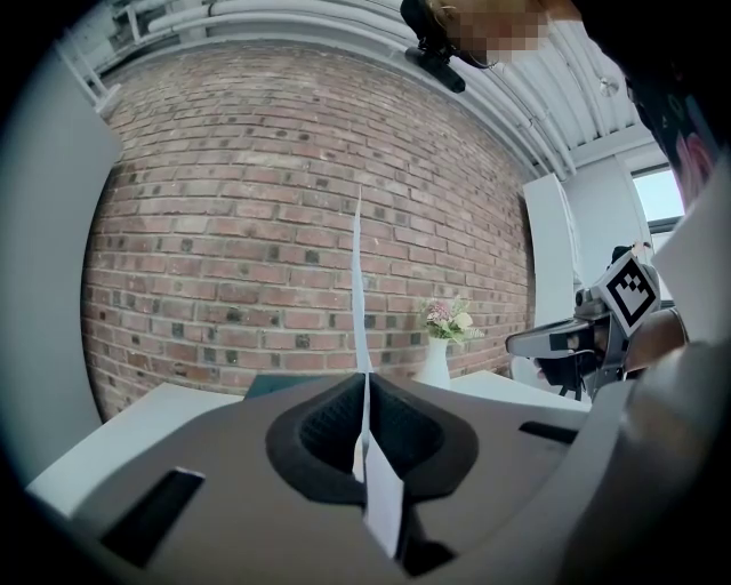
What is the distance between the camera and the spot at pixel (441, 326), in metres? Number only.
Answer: 0.416
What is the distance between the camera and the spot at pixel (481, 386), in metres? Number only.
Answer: 0.549
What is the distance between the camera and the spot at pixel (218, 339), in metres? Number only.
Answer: 0.382
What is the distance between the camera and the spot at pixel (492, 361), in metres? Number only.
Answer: 0.786
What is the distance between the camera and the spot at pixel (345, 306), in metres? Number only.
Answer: 0.509
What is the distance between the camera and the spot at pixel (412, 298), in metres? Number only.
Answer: 0.595
